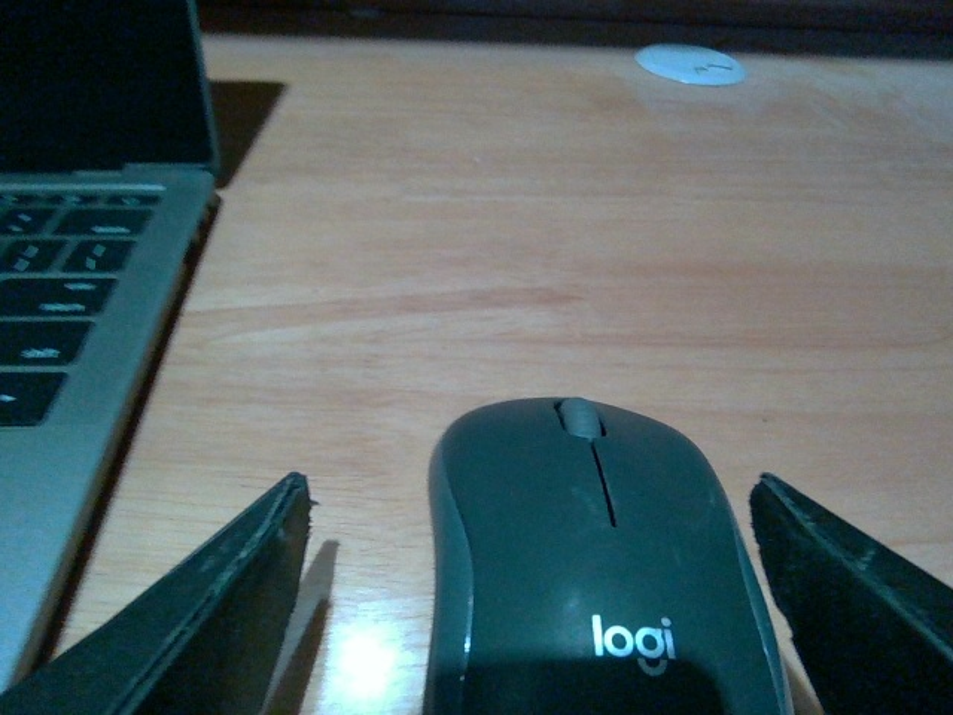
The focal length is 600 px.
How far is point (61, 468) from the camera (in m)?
0.12
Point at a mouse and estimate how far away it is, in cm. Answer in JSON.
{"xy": [596, 583], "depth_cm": 9.0}
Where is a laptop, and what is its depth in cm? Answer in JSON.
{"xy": [75, 298], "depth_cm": 16.4}
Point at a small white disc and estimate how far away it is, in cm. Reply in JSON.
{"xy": [688, 63], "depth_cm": 37.9}
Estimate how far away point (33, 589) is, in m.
0.11
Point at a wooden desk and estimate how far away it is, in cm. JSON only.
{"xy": [492, 268], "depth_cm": 20.7}
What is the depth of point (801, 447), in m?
0.16
